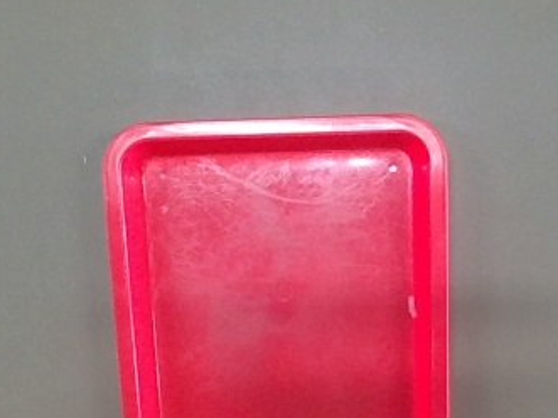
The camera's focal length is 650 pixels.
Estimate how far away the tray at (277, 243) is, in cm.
52.4
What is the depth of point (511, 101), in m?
0.521
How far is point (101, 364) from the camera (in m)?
0.553
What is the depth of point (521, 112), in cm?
52.2
